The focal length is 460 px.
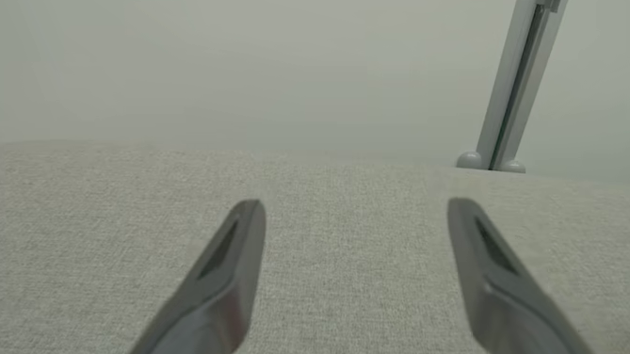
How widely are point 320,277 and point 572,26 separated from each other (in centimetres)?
56.1

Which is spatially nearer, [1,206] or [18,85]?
[1,206]

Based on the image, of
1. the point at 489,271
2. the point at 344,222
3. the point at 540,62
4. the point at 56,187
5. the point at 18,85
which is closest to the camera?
the point at 489,271

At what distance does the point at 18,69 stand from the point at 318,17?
18.41 inches

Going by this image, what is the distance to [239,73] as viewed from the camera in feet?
2.337

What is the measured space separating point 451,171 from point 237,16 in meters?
0.416

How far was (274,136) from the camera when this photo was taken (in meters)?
0.758

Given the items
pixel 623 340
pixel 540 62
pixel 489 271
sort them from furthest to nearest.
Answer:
pixel 540 62, pixel 623 340, pixel 489 271

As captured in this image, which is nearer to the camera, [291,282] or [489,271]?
[489,271]

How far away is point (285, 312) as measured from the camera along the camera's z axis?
0.798 feet

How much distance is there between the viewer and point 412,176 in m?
0.391

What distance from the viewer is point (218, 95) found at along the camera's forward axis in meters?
0.733

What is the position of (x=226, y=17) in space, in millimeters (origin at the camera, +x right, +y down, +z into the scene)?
(-123, -228, 673)

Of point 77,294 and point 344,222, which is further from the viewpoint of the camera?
point 344,222

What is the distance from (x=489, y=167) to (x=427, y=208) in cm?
45.3

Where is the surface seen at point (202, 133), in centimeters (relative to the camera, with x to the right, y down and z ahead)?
(-17.6, -7.1, 76.7)

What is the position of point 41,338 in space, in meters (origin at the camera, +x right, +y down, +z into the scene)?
(-0.127, 0.076, 0.228)

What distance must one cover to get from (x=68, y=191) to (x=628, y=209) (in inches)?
17.30

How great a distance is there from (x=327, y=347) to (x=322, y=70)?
1.742ft

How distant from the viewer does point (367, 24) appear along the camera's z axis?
2.144ft

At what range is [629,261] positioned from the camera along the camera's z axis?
28.7 centimetres

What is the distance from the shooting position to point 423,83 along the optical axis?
2.259 ft

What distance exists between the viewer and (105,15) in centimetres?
68.9
